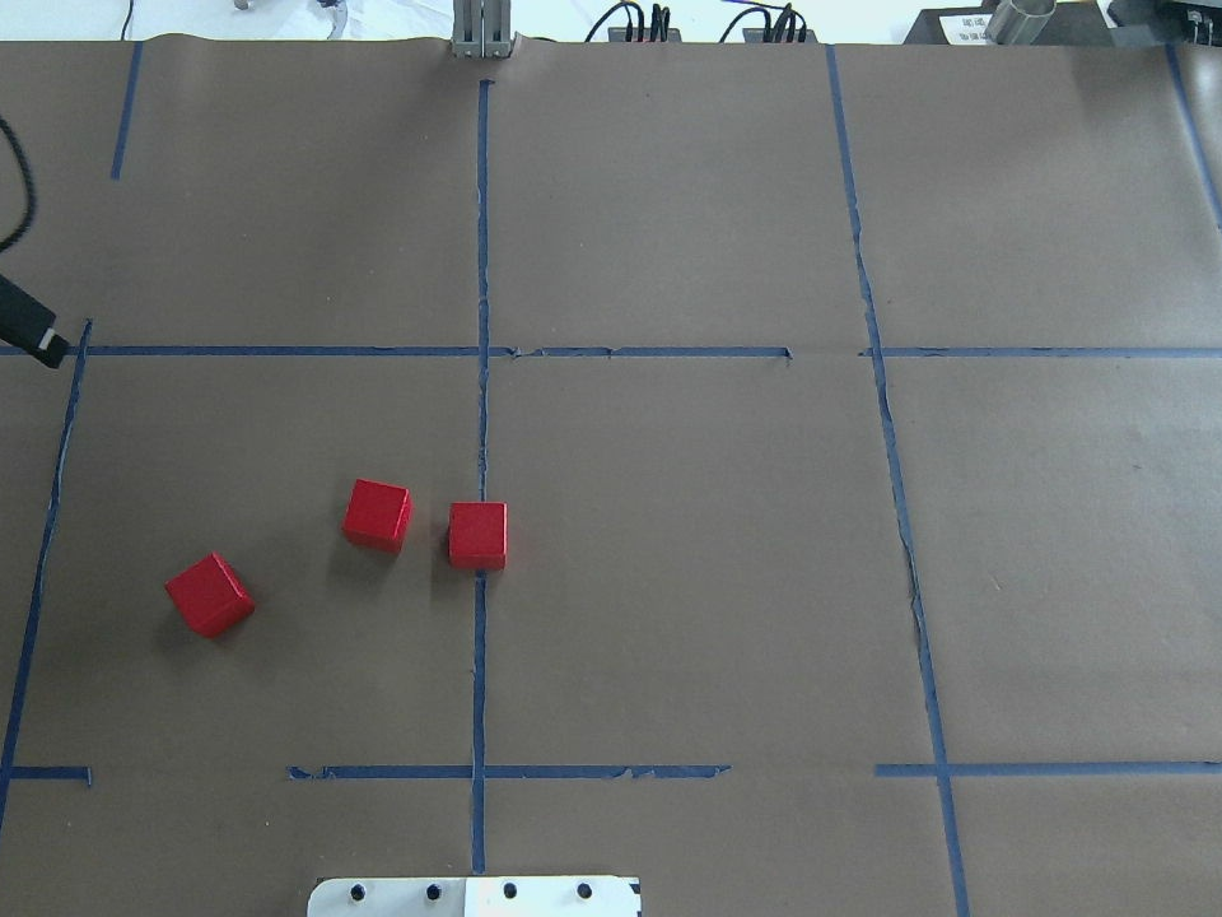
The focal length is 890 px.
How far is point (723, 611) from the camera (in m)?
0.810
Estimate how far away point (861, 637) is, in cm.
79.7
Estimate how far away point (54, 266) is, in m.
0.932
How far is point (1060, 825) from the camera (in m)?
0.748
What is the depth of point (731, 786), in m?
0.757
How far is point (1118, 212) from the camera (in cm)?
96.8
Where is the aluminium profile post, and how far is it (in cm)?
(481, 29), 99.2 cm
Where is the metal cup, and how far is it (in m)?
(1013, 22), 1.071 m
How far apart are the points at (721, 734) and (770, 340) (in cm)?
39.1
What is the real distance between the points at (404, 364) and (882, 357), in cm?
48.2
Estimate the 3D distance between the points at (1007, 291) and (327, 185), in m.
0.730
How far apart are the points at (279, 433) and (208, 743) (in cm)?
28.9
